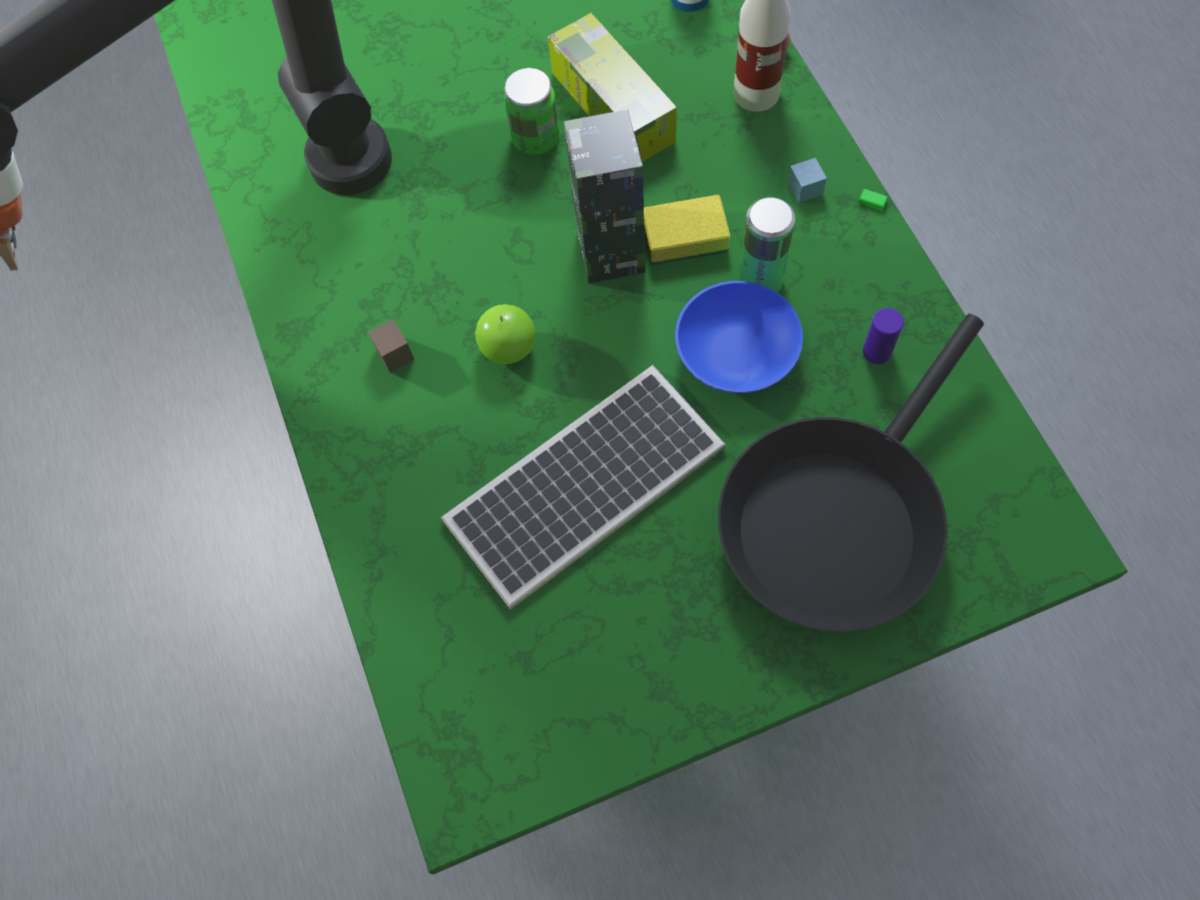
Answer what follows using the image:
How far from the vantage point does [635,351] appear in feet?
4.295

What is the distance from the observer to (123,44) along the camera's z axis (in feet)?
7.705

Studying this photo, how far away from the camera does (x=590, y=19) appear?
1429mm

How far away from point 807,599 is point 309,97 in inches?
31.56

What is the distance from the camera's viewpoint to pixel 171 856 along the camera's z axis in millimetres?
1686

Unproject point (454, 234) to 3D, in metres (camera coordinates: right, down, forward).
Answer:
(-0.183, -0.271, 1.388)

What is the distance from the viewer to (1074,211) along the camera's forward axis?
2.062m

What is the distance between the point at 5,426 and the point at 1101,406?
1940 millimetres

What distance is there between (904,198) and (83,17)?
58.60 inches

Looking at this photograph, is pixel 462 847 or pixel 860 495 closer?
pixel 462 847

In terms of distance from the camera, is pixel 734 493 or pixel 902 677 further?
pixel 902 677

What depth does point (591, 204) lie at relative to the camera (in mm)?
1205

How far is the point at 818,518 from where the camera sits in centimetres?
121.1

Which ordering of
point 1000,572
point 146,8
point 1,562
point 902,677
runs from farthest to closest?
point 1,562 → point 902,677 → point 1000,572 → point 146,8

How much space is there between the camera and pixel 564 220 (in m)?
1.388

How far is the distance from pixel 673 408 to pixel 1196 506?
42.20 inches

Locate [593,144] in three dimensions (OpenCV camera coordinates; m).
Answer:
(-0.007, -0.325, 1.177)

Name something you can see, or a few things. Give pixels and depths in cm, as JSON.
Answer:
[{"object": "box", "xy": [612, 82], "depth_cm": 138.6}]
